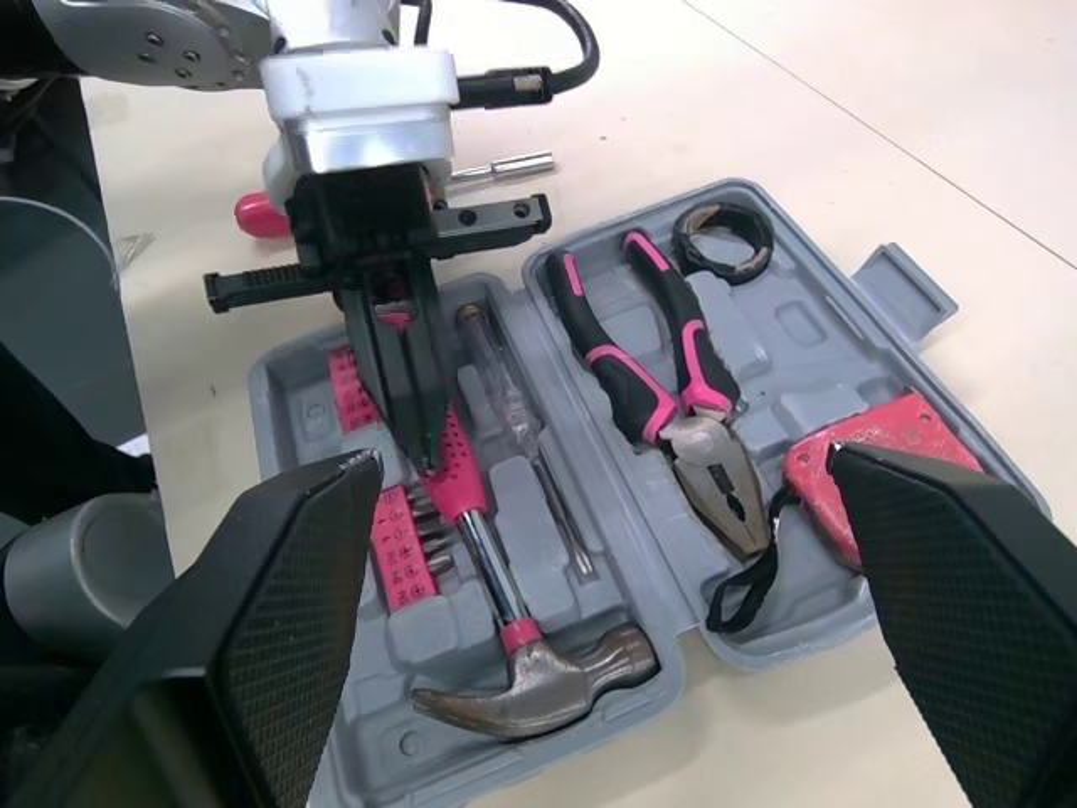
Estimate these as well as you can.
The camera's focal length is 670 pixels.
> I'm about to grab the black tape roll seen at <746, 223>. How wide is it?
Best guess: 4.3 centimetres.
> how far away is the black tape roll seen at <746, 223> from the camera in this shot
Close to 30.8 centimetres.
